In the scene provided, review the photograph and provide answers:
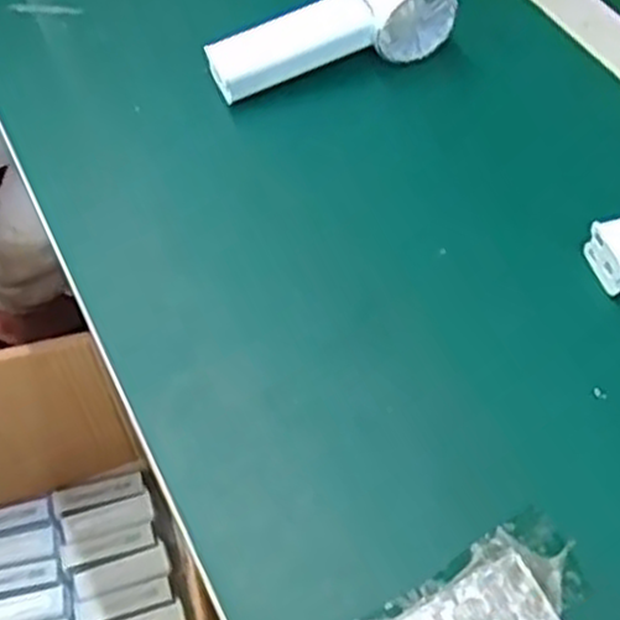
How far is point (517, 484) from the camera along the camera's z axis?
418 mm

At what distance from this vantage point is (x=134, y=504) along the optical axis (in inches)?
40.04

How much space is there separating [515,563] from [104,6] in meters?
0.445

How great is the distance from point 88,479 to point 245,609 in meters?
0.711

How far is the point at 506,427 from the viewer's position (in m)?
0.429

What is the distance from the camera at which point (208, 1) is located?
58.6 centimetres

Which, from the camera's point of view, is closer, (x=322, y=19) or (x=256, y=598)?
(x=256, y=598)

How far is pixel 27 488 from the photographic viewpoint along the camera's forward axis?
1.012 metres

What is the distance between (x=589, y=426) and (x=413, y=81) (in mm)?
247

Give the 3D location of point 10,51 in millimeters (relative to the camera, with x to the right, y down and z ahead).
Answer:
(-185, -160, 549)

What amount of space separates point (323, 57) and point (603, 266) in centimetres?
21.0

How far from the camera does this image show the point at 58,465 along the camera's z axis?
100.0cm

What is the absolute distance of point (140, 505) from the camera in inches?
40.00

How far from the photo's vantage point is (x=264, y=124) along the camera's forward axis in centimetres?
52.8

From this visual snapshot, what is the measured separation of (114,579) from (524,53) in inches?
27.54

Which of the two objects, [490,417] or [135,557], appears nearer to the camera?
[490,417]

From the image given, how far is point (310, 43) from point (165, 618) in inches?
25.77

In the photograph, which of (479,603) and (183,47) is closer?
(479,603)

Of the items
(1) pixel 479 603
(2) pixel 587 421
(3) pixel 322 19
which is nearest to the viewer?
(1) pixel 479 603

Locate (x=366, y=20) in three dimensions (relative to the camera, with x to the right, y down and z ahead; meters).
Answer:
(0.034, -0.172, 0.522)

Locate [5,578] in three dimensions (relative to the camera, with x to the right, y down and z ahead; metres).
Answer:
(-0.329, 0.290, 0.976)

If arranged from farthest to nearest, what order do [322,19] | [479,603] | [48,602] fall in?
[48,602] > [322,19] > [479,603]

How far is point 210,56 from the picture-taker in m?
0.528
